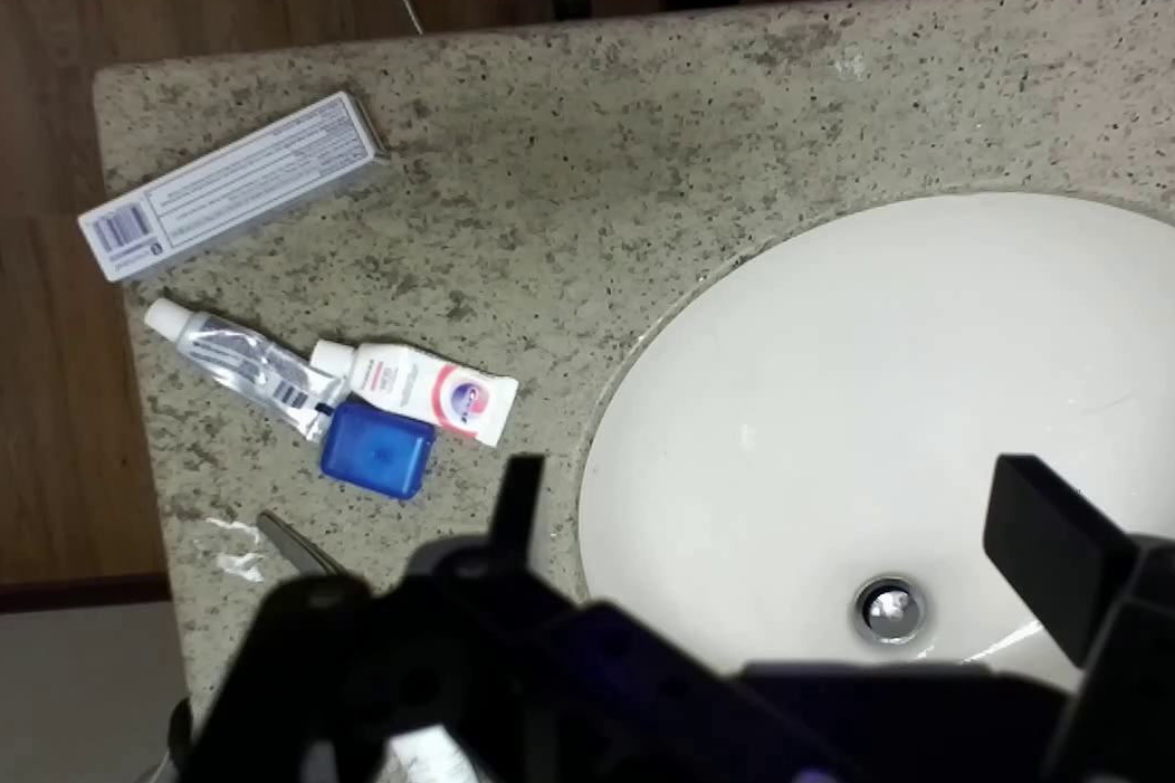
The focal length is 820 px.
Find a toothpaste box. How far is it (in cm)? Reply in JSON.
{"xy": [304, 155], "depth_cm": 38.6}
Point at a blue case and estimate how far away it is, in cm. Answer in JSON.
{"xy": [378, 442], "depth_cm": 41.5}
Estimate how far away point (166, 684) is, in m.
1.08
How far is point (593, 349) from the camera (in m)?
0.42
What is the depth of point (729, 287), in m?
0.42
